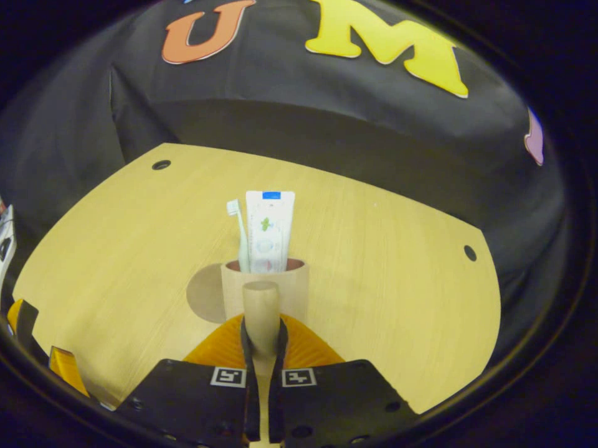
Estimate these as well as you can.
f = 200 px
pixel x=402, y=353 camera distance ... 0.193m.
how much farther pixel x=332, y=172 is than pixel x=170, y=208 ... 0.184m.
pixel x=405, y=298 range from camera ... 0.261m.
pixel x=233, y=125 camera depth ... 0.438m.
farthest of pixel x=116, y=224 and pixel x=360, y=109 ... Pixel x=360, y=109.
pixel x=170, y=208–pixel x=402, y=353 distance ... 0.483m.
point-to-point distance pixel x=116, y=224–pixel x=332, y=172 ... 0.526m.
